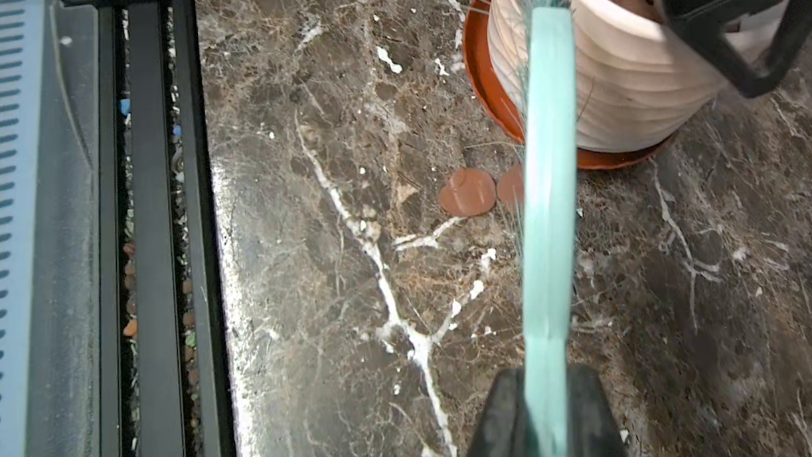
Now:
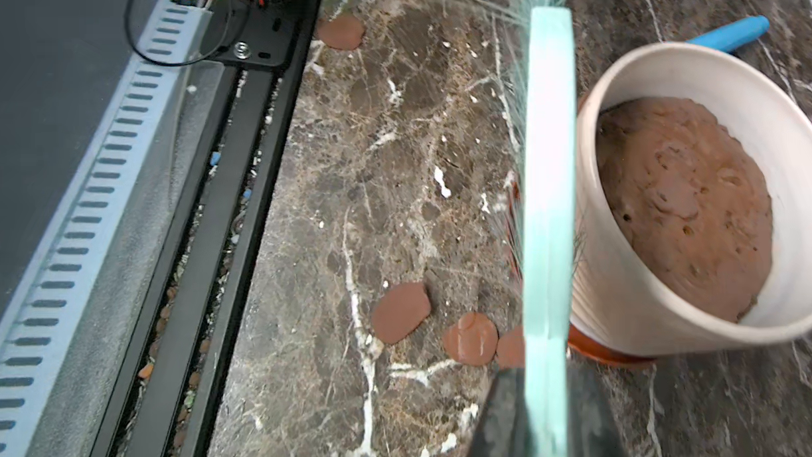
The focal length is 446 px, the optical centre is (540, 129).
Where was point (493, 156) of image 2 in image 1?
[435, 21]
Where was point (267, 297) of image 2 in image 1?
[238, 219]
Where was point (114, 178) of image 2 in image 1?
[11, 155]
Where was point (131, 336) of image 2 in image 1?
[99, 300]
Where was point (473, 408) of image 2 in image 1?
[492, 254]
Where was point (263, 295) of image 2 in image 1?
[234, 219]
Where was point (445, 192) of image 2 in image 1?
[396, 68]
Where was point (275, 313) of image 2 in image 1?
[253, 232]
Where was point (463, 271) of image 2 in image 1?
[439, 135]
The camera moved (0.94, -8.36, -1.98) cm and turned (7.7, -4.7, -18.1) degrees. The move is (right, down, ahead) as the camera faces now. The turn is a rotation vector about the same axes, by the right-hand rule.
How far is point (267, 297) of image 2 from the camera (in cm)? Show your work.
Same point in image 1: (238, 219)
Lens distortion: small, but non-square pixels can throw off triangulation
Estimated depth ~ 34.1 cm
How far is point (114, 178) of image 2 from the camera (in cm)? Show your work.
Same point in image 1: (11, 155)
Lens distortion: small
With the camera's turn undone = (11, 155) rotated by (-7.7, 4.7, 18.1) degrees = (101, 64)
Disparity in y = 64 - 178 = -114 px
Pixels from centre = 64 - 129 = -65 px
Depth = (focal length * move down - pixels from centre * move ahead) / disparity = (446 * (-8.36) - (-65) * (-1.98)) / (-114) = (-3728.56 - 128.7) / (-114) = -3857.26 / (-114) = 33.8 cm
